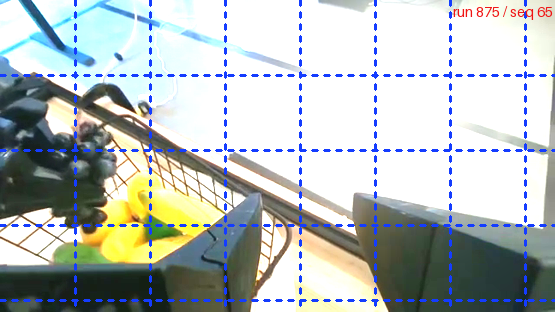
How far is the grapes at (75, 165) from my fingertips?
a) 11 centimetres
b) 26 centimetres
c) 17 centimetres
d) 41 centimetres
b)
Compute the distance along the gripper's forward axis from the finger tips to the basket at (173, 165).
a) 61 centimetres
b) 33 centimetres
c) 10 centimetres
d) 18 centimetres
b)
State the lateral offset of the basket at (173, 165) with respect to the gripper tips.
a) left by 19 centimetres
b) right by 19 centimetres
a)
